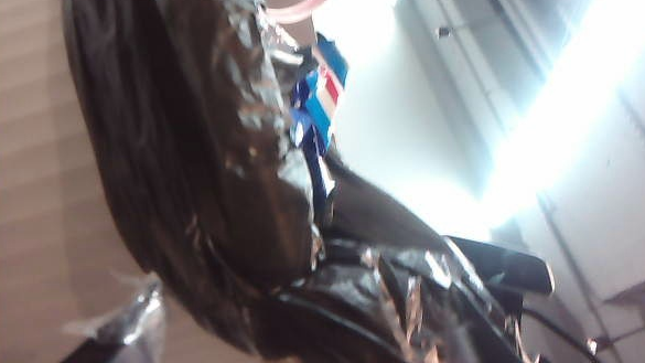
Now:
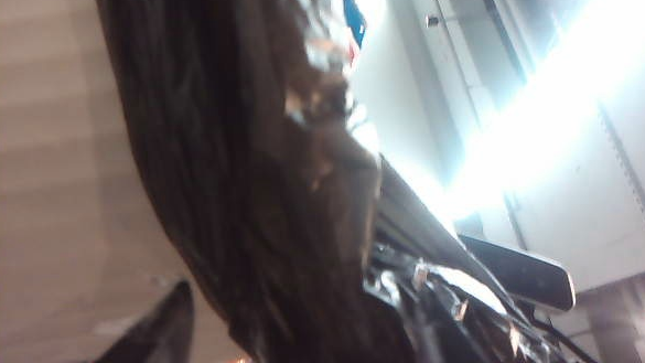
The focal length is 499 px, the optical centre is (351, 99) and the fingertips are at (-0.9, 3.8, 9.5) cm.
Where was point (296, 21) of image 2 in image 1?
[229, 96]
